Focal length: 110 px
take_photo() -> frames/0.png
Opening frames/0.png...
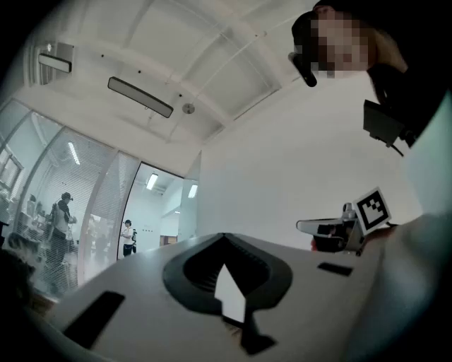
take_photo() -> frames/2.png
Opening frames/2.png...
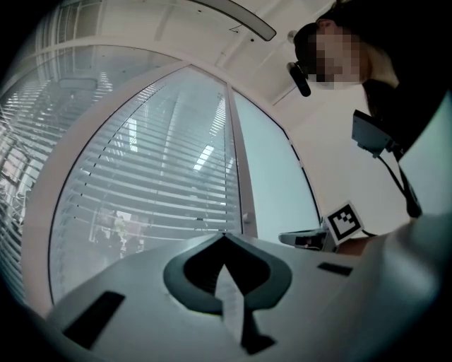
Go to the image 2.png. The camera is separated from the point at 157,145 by 0.22 m.
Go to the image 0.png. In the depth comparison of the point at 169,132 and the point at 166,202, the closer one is the point at 169,132.
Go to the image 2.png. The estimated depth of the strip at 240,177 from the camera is 0.33 m.
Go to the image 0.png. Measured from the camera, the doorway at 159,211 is 4.43 m away.
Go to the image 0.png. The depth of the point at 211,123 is 2.61 m.
